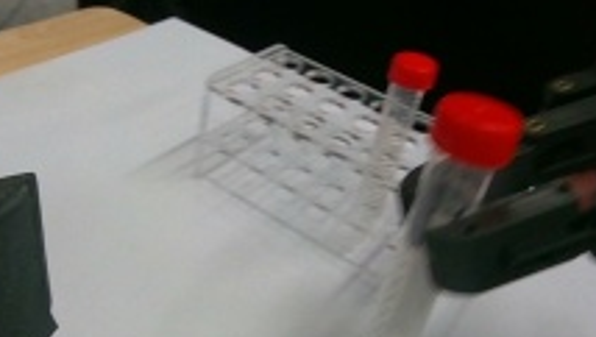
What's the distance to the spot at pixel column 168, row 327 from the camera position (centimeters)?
about 29.6 cm
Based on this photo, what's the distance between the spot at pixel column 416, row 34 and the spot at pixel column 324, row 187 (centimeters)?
about 70.1 cm
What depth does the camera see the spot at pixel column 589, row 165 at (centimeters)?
about 19.0 cm
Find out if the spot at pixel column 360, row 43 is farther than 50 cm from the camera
yes
